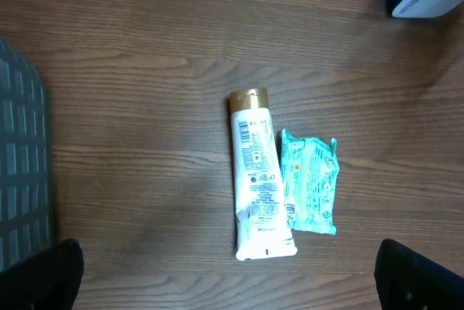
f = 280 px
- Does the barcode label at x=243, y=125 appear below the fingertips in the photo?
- No.
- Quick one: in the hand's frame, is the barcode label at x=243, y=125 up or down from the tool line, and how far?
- Down by 4.1 cm.
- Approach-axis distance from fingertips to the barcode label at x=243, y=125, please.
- 24.3 cm.
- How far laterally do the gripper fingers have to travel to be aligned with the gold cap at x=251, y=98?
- Right by 3.2 cm.
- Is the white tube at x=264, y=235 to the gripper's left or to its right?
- Right.
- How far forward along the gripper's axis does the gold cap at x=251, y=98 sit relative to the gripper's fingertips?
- 25.7 cm.
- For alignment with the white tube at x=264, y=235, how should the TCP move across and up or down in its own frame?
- Right by 4.9 cm; down by 16.4 cm.
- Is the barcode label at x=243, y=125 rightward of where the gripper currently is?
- Yes.
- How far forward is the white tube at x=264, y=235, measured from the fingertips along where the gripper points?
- 19.2 cm.
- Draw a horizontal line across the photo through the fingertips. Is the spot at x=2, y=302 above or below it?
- Below.
